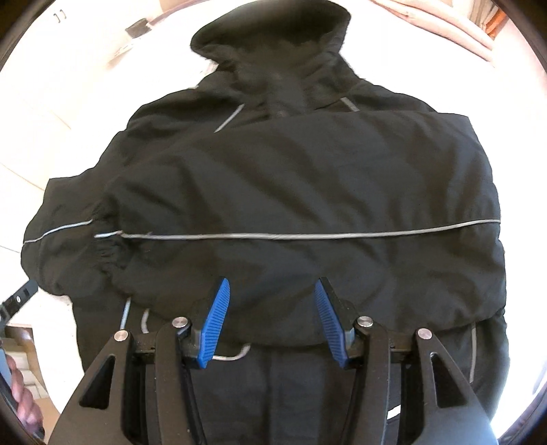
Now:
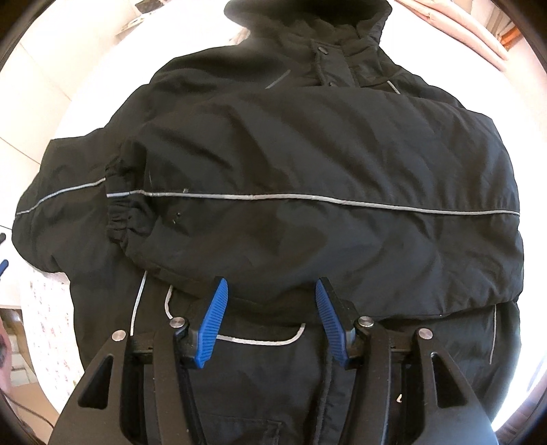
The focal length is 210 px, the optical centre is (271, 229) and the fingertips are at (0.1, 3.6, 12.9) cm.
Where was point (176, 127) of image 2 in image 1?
[139, 180]
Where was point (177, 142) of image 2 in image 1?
[141, 193]
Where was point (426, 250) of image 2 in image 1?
[376, 275]
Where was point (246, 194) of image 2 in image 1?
[194, 234]
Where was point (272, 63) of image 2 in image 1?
[227, 100]
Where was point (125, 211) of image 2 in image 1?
[109, 249]
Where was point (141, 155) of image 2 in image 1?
[115, 205]
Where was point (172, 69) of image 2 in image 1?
[142, 116]
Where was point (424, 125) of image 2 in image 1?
[377, 141]
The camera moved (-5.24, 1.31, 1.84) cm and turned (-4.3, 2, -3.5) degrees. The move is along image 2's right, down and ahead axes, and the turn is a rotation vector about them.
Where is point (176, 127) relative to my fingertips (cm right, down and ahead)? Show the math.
Match in image 1: (139, 180)
Lens distortion: too large to triangulate
Depth by eye ≈ 14.7 cm
Right of the camera ≈ -8.0 cm
Down from the camera ≈ -8.4 cm
From the fingertips = (right, down, depth) − fingertips = (-8.0, -8.4, 14.7) − (0.1, 3.6, 12.9) = (-8.1, -12.0, 1.8) cm
Is that point where the fingertips would close? no
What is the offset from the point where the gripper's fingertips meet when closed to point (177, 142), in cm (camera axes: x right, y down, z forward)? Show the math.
Match in image 1: (141, 193)
Lens distortion: too large to triangulate
Depth by eye ≈ 14.5 cm
Right of the camera ≈ -7.5 cm
Down from the camera ≈ -6.9 cm
From the fingertips = (right, down, depth) − fingertips = (-7.5, -6.9, 14.5) − (0.1, 3.6, 12.9) = (-7.6, -10.5, 1.6) cm
Is that point where the fingertips would close? no
